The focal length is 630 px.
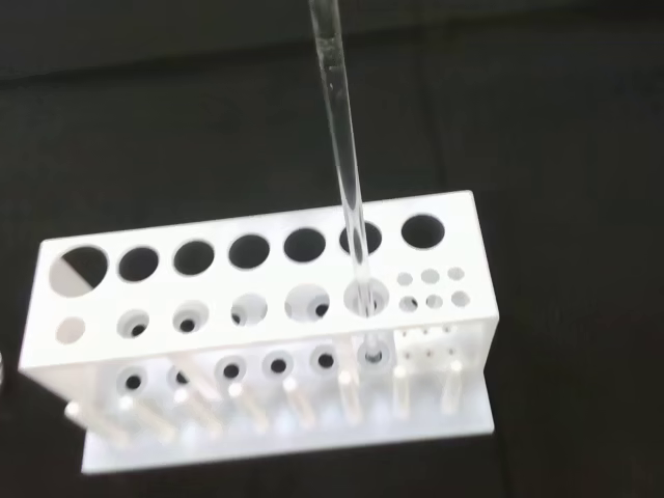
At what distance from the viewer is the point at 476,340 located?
0.321 metres

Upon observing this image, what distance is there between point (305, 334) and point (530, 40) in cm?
32.4

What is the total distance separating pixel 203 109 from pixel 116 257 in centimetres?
19.8

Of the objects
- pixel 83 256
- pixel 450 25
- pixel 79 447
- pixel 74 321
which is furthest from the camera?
pixel 450 25

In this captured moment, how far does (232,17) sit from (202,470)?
1.206 ft

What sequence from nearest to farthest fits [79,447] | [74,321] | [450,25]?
[74,321] < [79,447] < [450,25]

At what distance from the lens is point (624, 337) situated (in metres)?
0.369

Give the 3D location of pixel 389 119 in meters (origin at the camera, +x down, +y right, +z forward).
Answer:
(-0.095, 0.040, 0.466)

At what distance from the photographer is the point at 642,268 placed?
389 millimetres

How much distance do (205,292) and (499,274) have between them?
0.611 ft

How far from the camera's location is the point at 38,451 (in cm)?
36.9

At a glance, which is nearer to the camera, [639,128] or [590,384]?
[590,384]

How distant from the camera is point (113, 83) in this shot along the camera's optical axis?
20.14 inches

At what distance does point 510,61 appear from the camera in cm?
48.2

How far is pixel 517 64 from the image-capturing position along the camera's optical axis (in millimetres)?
480

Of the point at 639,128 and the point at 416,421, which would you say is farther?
the point at 639,128

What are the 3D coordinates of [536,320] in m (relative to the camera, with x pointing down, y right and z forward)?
(0.042, 0.120, 0.379)

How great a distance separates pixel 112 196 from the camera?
1.494 feet

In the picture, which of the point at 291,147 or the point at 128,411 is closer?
the point at 128,411

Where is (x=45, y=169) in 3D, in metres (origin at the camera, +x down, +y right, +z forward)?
(-0.059, -0.215, 0.474)

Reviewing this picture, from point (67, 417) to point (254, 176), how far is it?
0.643ft

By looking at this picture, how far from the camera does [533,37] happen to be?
0.491m

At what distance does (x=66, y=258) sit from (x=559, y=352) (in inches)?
11.03
